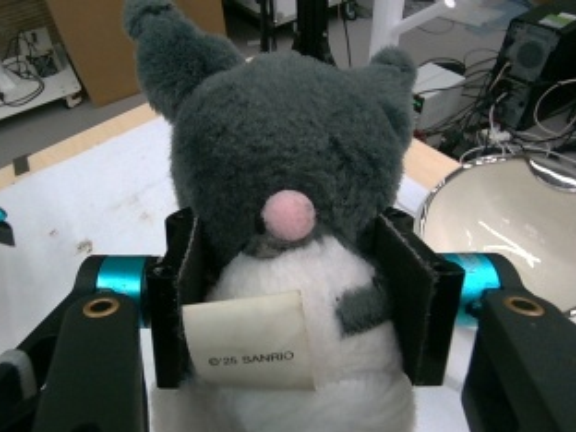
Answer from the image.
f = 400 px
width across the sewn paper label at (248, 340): 2.0 cm
